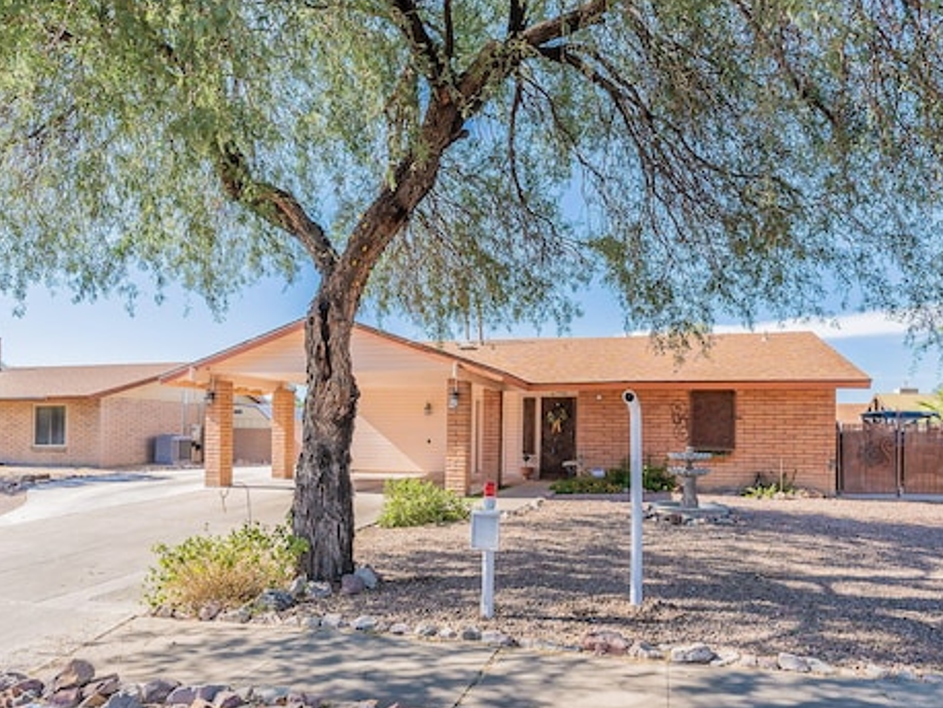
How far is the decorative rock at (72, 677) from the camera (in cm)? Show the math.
Edge pixels: (50, 682), (96, 674)
True span ≈ 27.3 cm
Apparent span = √((96 − 50)² + (682 − 674)²) = 47 px
Focal length ≈ 660 px
Depth = focal length × true span ÷ apparent span = 660 × 27.3 ÷ 47 = 383.4 cm
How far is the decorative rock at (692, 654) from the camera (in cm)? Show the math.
Edge pixels: (669, 655), (716, 655)
True span ≈ 30.4 cm
Apparent span = 716 − 669 = 47 px
Depth = focal length × true span ÷ apparent span = 660 × 30.4 ÷ 47 = 426.9 cm
